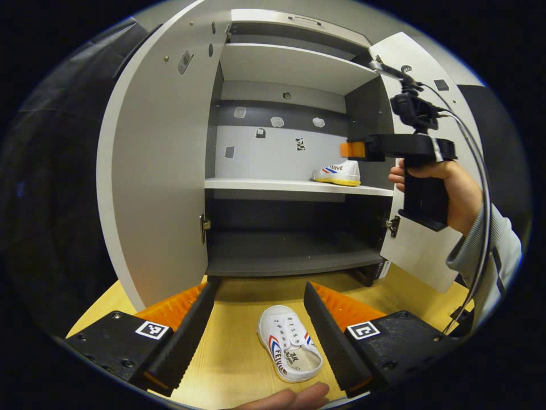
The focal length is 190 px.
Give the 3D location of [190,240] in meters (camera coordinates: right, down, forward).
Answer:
(-0.121, 0.060, 0.243)

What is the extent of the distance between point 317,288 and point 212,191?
480 mm

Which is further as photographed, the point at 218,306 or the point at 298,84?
the point at 298,84

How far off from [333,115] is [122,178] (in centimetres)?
73.2

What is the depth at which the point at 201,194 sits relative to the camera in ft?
1.00

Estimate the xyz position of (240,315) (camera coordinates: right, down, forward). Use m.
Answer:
(-0.068, 0.289, 0.341)

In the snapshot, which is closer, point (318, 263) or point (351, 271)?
point (318, 263)

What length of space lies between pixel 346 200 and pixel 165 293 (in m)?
0.65

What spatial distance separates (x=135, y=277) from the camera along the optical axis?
0.313 feet

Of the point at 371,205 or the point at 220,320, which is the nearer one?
the point at 220,320

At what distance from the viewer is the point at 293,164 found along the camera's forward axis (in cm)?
63.3

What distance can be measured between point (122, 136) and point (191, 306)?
0.13 metres

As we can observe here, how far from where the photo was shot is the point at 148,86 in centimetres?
8.4

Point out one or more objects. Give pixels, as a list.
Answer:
- counter (236,364)
- shoe cabinet (288,57)

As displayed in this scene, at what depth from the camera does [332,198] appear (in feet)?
2.16

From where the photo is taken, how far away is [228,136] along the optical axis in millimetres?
563

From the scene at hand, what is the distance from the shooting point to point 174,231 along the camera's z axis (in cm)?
18.3

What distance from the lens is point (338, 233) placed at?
23.85 inches
